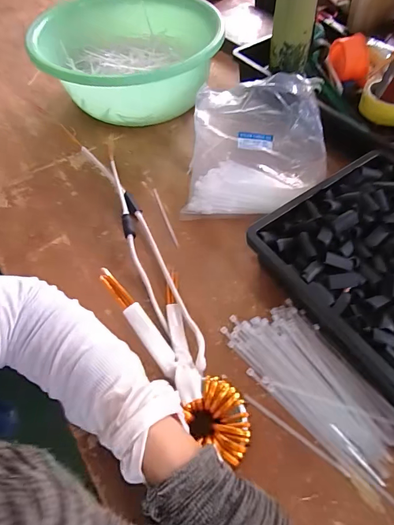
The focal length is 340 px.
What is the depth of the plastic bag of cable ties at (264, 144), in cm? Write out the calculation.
Edge pixels: (191, 157), (327, 156)
Real size ≈ 20.5 cm
Apparent size = √((327 − 191)² + (157 − 156)²) = 136 px
Distance from the camera = focal length × real size / apparent size = 340 × 20.5 / 136 = 51.2 cm
